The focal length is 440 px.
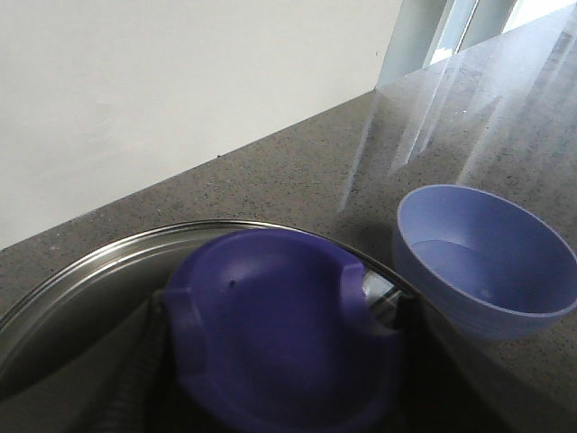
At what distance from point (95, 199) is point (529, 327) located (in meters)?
0.357

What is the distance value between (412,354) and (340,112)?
0.575 m

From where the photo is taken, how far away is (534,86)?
0.898 metres

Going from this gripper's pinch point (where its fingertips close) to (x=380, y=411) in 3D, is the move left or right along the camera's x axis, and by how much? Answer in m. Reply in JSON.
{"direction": "right", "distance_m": 0.020}

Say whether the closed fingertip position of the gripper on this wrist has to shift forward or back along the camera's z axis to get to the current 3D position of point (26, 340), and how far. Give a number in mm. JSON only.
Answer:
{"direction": "forward", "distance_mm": 40}

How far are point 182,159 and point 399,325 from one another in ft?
1.258

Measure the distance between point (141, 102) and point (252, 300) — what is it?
11.97 inches

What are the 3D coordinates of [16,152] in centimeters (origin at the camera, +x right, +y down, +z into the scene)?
(-19.1, -3.2, 31.5)

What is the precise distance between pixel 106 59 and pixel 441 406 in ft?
1.079

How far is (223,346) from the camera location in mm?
106

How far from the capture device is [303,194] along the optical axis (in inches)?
18.91

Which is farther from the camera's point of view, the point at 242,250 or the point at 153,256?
the point at 153,256

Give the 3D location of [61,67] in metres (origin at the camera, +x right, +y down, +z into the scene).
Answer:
(-0.156, -0.090, 0.309)

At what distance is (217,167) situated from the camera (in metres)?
0.487

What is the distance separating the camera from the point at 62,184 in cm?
35.9

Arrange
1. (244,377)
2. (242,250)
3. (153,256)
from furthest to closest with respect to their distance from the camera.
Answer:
(153,256) → (242,250) → (244,377)

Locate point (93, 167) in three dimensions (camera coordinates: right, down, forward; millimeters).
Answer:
(-164, -26, 374)

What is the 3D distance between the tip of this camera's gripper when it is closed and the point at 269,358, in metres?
0.011

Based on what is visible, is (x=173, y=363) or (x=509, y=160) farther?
(x=509, y=160)

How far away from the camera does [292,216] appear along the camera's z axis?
0.447 meters

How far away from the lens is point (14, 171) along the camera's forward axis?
322 millimetres

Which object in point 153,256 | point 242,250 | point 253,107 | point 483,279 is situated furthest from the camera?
point 253,107

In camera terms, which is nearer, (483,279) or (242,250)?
(242,250)

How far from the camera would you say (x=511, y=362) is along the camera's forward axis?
35.2 cm

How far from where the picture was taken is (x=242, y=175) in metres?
0.484

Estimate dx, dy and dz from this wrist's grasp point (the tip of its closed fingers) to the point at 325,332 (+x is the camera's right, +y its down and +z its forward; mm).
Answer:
(10, 2, 0)

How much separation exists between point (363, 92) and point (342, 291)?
0.639 meters
